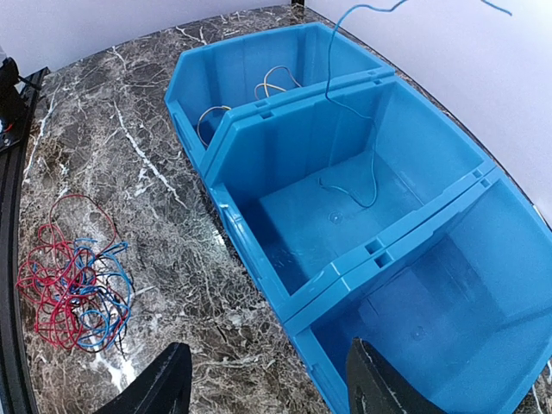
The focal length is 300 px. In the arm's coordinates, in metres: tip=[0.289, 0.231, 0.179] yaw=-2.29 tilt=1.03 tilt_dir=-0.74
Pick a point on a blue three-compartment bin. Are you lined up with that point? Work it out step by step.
Blue three-compartment bin: at (434, 273)
Where the gripper would land if lowered straight down: (262, 371)
Gap right in the image ≈ 0.184 m
Gap up in the image ≈ 0.087 m
Image right, in the arm's axes = (cos(yaw), sin(yaw)) = (cos(-2.29), sin(-2.29)) = (-0.659, -0.752)
Image up, in the arm's axes = (-sin(yaw), cos(yaw)) = (0.752, -0.659)
Move = gap right × image right + gap up × image up = 0.184 × (-0.659, -0.752) + 0.087 × (0.752, -0.659) = (-0.056, -0.196) m
Goal = tip + move = (0.289, 0.231) + (-0.056, -0.196) = (0.233, 0.035) m
Distance to move = √((-0.056)² + (-0.196)²) = 0.204 m
Lined up (within 0.02 m)? 0.204 ≥ 0.02, so no
